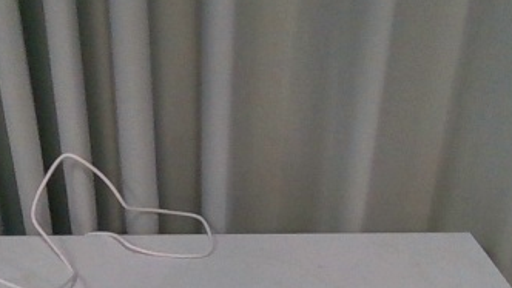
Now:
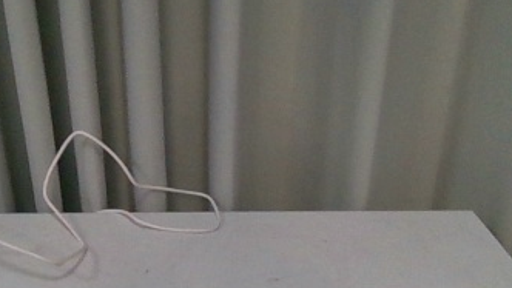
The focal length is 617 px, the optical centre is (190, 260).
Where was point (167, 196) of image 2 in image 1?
[158, 217]
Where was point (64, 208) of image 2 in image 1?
[53, 230]
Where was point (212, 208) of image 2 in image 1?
[204, 231]
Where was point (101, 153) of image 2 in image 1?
[90, 175]
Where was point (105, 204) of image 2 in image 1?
[95, 225]
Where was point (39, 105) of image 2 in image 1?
[26, 125]
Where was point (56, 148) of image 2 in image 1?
[44, 169]
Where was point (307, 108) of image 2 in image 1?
[302, 127]
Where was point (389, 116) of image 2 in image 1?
[386, 135]
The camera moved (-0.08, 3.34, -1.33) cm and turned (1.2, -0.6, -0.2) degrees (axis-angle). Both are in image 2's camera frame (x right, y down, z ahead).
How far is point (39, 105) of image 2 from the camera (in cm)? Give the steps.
In image 1: (26, 125)
Lens distortion: small
Without the rotation = (26, 125) rotated by (-1.2, 0.6, 0.2) degrees = (34, 138)
Shift in y = 138 - 105 = 33 px
Pixels from centre = 138 - 260 = -122 px
Depth = (focal length * move down - pixels from centre * move ahead) / shift = (617 * 3.34 - (-122) * (-1.33)) / 33 = (2060.78 - 162.26) / 33 = 1898.52 / 33 = 57.5 cm
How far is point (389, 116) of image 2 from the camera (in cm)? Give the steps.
In image 1: (386, 135)
Lens distortion: small
Without the rotation = (386, 135) rotated by (-1.2, 0.6, 0.2) degrees = (393, 149)
Shift in y = 149 - 116 = 33 px
Pixels from centre = 149 - 260 = -111 px
Depth = (focal length * move down - pixels from centre * move ahead) / shift = (617 * 3.34 - (-111) * (-1.33)) / 33 = (2060.78 - 147.63) / 33 = 1913.15 / 33 = 58.0 cm
